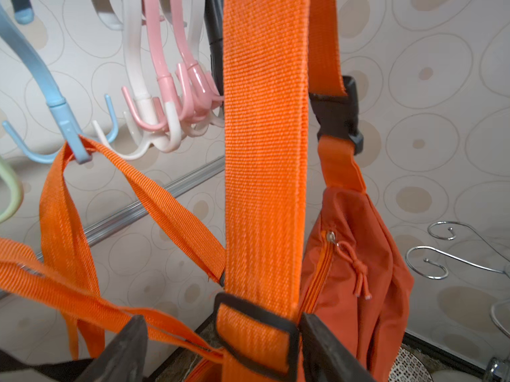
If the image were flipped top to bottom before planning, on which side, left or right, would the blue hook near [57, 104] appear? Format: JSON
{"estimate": "left"}

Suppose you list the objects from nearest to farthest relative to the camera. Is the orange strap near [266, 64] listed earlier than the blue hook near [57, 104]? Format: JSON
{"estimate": "yes"}

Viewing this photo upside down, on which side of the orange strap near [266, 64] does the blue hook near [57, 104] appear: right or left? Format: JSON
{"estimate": "right"}

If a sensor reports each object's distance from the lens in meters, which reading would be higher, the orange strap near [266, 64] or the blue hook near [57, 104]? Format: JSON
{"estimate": "the blue hook"}

